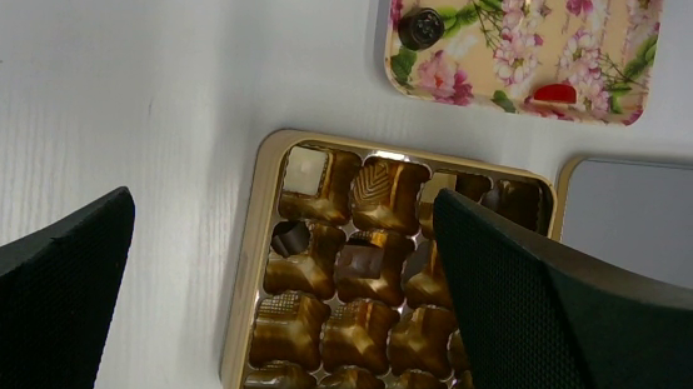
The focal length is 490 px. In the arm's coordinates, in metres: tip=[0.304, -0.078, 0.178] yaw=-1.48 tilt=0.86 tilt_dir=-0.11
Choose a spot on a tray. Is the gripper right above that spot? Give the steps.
Tray: at (538, 11)
Going straight down, the gripper lands at: (226, 161)
Error right in the image ≈ 0.218 m
Error up in the image ≈ 0.103 m
Image right, in the arm's axes = (cos(yaw), sin(yaw)) = (cos(-1.48), sin(-1.48)) = (0.091, -0.996)
Image up, in the arm's axes = (-sin(yaw), cos(yaw)) = (0.996, 0.091)
Move = error right × image right + error up × image up = 0.218 × (0.091, -0.996) + 0.103 × (0.996, 0.091) = (0.122, -0.208) m
Target = tip + move = (0.304, -0.078) + (0.122, -0.208) = (0.426, -0.286) m
Distance to move = √(0.122² + (-0.208)²) = 0.241 m
Lined up (within 0.02 m)? 0.241 ≥ 0.02, so no
